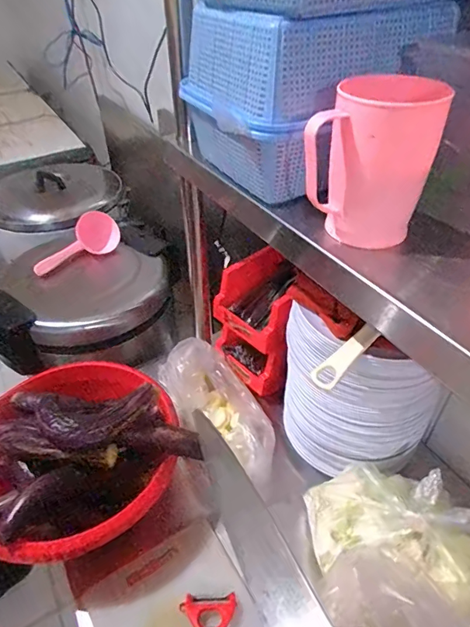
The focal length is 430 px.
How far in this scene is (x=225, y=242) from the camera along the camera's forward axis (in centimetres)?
98.3

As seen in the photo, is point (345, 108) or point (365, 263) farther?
point (365, 263)

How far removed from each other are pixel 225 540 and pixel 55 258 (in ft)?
2.32

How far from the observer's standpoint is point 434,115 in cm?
34.5

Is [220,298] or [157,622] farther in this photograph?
[220,298]

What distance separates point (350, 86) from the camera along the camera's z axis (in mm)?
361

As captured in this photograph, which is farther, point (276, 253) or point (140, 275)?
point (140, 275)

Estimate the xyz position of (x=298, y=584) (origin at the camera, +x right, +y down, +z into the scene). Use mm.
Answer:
(86, 367, 580)

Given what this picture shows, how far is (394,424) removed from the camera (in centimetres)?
61.6

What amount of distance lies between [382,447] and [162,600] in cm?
37.8

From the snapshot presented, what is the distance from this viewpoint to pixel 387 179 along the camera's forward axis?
0.38 m

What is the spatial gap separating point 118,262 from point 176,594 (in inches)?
28.18

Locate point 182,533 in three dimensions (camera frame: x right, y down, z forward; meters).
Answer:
(-0.078, 0.327, 0.637)

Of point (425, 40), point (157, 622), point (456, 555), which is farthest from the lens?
point (157, 622)

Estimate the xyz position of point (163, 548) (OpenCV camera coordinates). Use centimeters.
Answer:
(-10.4, 34.4, 62.6)

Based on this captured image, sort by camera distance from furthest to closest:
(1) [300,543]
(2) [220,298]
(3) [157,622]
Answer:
(2) [220,298] → (1) [300,543] → (3) [157,622]

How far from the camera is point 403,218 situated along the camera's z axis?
0.41 meters

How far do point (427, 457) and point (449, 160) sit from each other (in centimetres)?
47.9

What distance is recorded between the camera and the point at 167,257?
3.349 feet

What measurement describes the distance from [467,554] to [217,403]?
45.2cm

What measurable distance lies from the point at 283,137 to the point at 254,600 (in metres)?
0.59

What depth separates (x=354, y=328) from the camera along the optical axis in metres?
0.54

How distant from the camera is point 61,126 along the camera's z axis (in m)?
2.29
